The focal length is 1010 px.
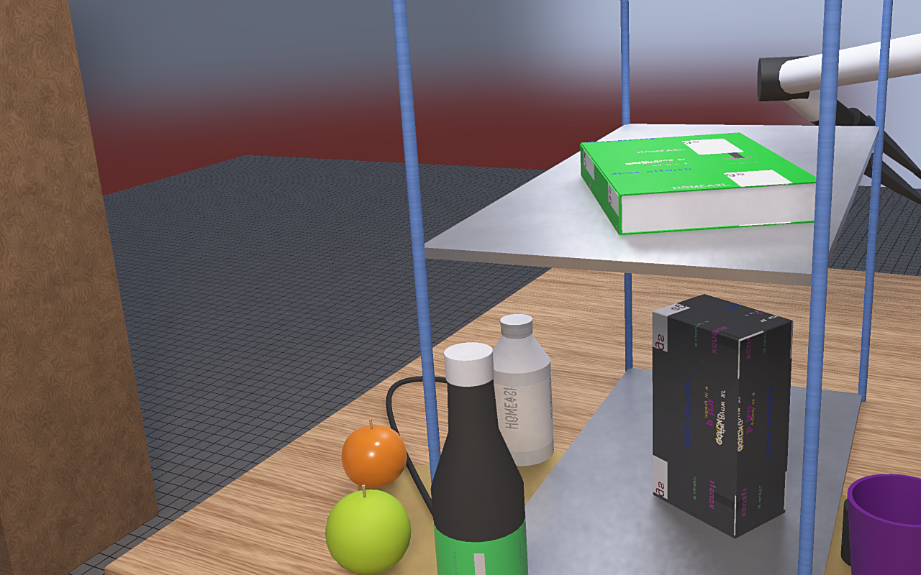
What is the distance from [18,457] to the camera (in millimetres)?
1995

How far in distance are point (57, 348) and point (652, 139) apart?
5.219 feet

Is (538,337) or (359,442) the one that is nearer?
(359,442)

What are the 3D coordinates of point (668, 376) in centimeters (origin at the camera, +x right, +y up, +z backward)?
(17.0, -7.3, -82.3)

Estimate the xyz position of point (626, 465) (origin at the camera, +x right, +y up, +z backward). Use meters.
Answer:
(0.153, -0.164, -0.928)

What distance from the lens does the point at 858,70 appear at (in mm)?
1143

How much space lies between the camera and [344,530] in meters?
0.774

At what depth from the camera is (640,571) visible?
0.769 m

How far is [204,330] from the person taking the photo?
3.546 meters

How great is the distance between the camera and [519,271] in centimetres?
397.0

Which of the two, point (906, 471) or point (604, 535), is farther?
point (906, 471)

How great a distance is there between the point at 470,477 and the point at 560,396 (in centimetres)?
49.5

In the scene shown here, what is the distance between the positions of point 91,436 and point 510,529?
5.681 feet

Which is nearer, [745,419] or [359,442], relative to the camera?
[745,419]

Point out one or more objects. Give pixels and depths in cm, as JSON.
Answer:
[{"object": "box", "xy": [721, 411], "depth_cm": 78.2}]

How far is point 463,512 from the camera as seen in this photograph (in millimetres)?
621

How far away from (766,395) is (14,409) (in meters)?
1.639

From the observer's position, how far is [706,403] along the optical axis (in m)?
0.793
